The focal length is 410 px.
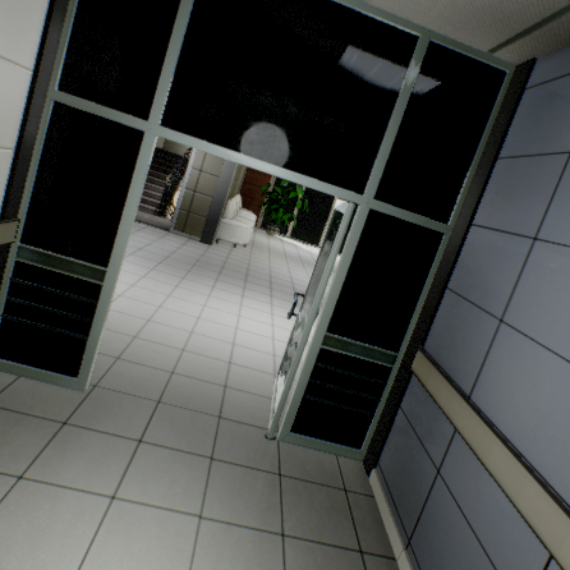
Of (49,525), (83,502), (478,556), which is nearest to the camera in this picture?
(478,556)

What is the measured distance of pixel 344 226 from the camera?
117 inches

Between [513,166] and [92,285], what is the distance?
9.91 feet

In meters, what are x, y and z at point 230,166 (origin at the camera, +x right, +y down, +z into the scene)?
(-1.25, -2.81, 9.42)

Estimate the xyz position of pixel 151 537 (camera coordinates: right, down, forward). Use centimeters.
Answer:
(-69, 130, 230)

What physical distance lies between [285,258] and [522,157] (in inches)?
359

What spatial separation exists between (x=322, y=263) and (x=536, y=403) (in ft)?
6.55

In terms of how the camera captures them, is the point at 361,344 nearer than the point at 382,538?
No

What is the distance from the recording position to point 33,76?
2514mm

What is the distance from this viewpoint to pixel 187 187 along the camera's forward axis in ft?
31.3

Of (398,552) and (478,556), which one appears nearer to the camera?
(478,556)

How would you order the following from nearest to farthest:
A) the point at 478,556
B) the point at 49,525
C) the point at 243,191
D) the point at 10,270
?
the point at 478,556, the point at 49,525, the point at 10,270, the point at 243,191

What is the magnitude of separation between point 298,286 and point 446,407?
249 inches

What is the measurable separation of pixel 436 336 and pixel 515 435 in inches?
39.6

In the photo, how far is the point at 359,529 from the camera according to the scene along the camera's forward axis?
2800 millimetres

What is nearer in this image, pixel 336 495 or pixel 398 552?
pixel 398 552

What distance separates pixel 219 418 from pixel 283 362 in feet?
3.20

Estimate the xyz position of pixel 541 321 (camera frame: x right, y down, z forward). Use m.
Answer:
(1.26, 0.17, 1.98)

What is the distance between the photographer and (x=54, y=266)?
300 centimetres

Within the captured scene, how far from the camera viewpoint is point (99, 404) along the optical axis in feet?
10.4

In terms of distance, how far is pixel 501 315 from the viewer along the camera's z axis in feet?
7.47

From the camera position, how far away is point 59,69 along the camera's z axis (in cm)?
265

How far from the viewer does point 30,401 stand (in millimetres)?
2967
